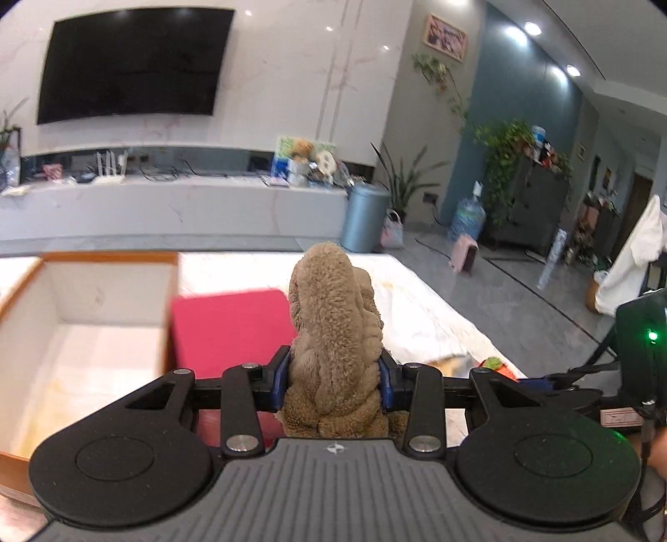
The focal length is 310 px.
Question: What's the as-the-crow-flies distance from the open white box at (84, 334) to the spot at (229, 329)?
Answer: It comes to 0.26m.

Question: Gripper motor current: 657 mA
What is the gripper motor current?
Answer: 657 mA

Question: what's the real distance point (437, 150) to point (174, 100)
Answer: Roughly 1.85m.

Question: How far back from the lens is point (484, 259)?
Answer: Looks like 2.21m.

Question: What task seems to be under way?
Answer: The gripper seems to be holding a fuzzy brown plush item, perhaps to put it in the open box.

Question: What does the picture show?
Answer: A black gripper is at a fuzzy brown item above a table with an open box and a flat red object, in a living room with a wall-mounted TV and plants.

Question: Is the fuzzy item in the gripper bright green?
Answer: No, the fuzzy item in the gripper is brown.

Question: In terms of distance to the camera, which is greater: the open white box at (84, 334) or the spot at (229, 329)?
Answer: The more distant is the open white box.

